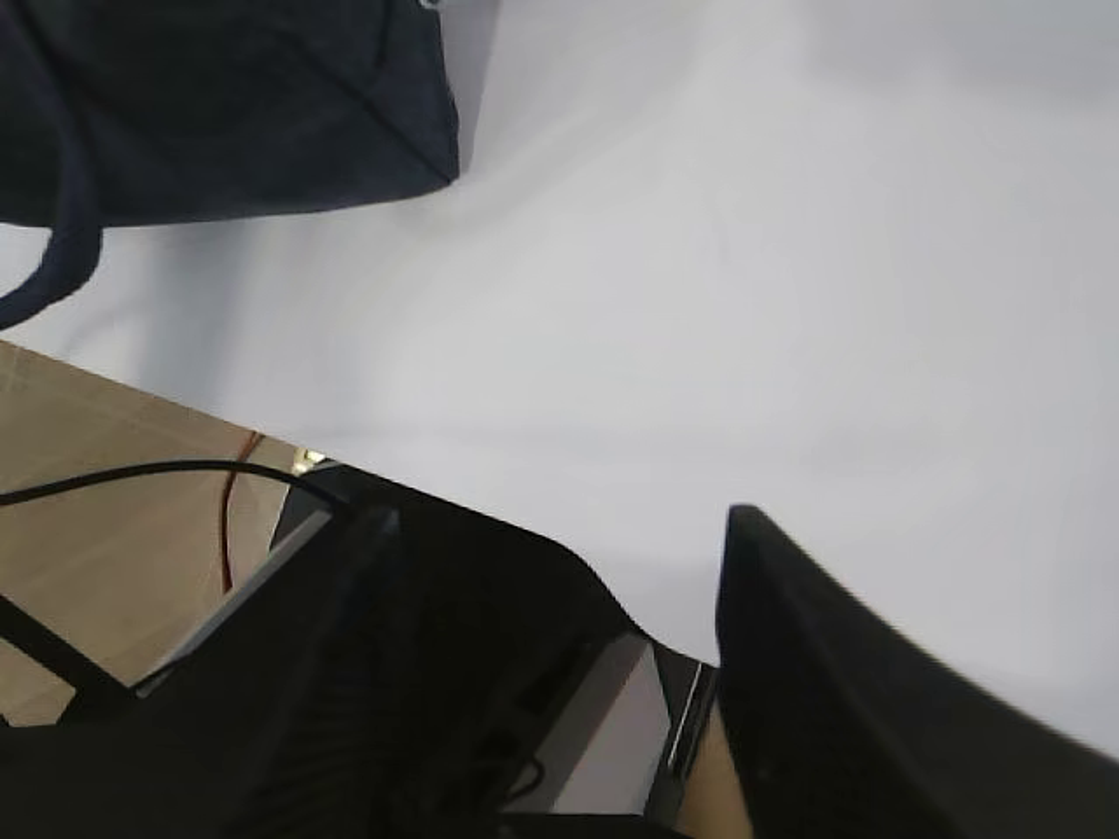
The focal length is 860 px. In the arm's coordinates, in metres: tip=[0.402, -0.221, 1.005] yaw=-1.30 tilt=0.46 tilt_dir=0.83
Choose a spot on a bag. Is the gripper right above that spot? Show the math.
Bag: pixel (229, 105)
Going straight down, the gripper lands at: (693, 427)
Gap right in the picture ~ -0.135 m
Gap up in the picture ~ 0.108 m
Picture right, in the arm's axes = (cos(yaw), sin(yaw)) = (cos(-1.30), sin(-1.30)) = (0.267, -0.964)
Picture up, in the arm's axes = (-sin(yaw), cos(yaw)) = (0.964, 0.267)
Move = gap right * picture right + gap up * picture up = -0.135 * (0.267, -0.964) + 0.108 * (0.964, 0.267) = (0.068, 0.159) m
Target = tip + move = (0.402, -0.221) + (0.068, 0.159) = (0.470, -0.062) m
Length of the move = sqrt(0.068**2 + 0.159**2) = 0.173 m
Lined up (within 0.02 m)? 0.173 >= 0.02, so no
